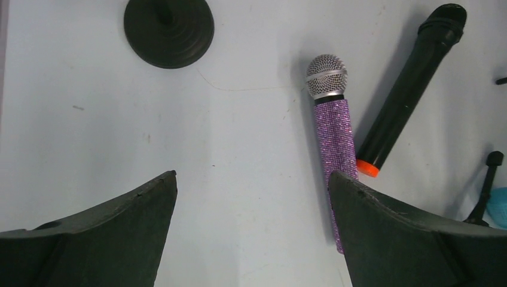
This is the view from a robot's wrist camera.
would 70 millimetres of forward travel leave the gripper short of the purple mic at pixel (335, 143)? Yep.
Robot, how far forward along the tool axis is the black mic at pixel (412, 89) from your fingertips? The black mic at pixel (412, 89) is 172 millimetres ahead.
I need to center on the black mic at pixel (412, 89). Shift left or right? I'm going with right.
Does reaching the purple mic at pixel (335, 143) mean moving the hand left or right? Going by the photo, right.
